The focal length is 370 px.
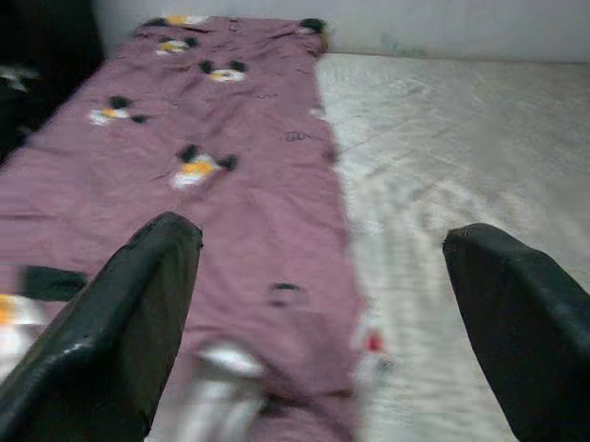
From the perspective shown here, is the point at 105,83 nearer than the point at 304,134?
No

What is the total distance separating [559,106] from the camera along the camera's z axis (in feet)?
3.38

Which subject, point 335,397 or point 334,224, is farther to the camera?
point 334,224

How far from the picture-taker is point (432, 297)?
50.1 centimetres

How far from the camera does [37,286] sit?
0.46 m

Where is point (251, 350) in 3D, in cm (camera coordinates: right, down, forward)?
(-3.5, 10.6, 29.8)

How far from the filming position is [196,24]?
3.976 ft

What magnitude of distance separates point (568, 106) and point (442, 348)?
944mm

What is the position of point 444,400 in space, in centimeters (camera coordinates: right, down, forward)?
(15.9, 19.5, 39.8)

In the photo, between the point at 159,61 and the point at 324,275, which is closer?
the point at 324,275

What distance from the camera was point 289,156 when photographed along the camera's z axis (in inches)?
28.14

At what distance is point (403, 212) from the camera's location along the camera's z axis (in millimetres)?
641

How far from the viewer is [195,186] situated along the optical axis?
63.8cm

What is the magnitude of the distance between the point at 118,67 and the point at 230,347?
38.89 inches

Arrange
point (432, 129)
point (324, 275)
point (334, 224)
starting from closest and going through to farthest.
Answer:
point (324, 275)
point (334, 224)
point (432, 129)

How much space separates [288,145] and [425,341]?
1.469 ft

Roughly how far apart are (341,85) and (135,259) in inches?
43.10

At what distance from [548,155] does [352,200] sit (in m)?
0.49

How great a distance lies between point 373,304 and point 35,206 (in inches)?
21.48

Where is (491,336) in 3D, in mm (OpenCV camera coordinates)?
(42, 26, 80)

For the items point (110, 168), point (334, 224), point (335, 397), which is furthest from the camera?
point (110, 168)

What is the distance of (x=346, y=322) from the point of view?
1.406 feet

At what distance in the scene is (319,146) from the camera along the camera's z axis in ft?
2.38
